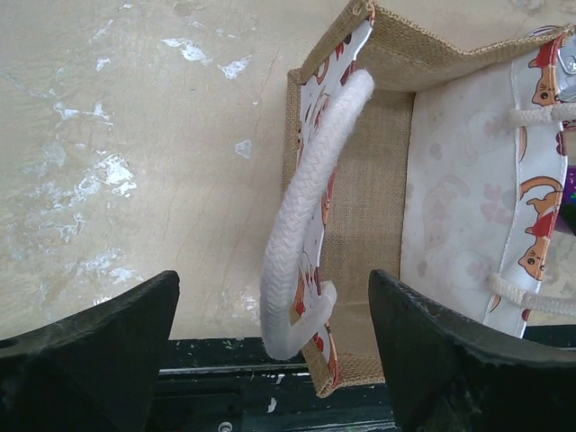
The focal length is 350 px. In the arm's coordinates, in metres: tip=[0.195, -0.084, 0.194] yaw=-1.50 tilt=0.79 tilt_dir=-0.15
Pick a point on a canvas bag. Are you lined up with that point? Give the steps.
Canvas bag: at (369, 229)
Where the gripper would land, going straight down: (273, 277)
Gap right in the picture ≈ 0.128 m
Gap up in the picture ≈ 0.001 m
Picture right, in the arm's axes = (cos(yaw), sin(yaw)) = (cos(-1.50), sin(-1.50)) = (0.071, -0.997)
Picture up, in the arm's axes = (-sin(yaw), cos(yaw)) = (0.997, 0.071)
Move = gap right * picture right + gap up * picture up = 0.128 * (0.071, -0.997) + 0.001 * (0.997, 0.071) = (0.010, -0.128) m
New position = tip + move = (0.195, -0.084) + (0.010, -0.128) = (0.205, -0.212) m
Length of the move = sqrt(0.010^2 + (-0.128)^2) = 0.128 m
Lined up (within 0.02 m)? 0.128 >= 0.02, so no
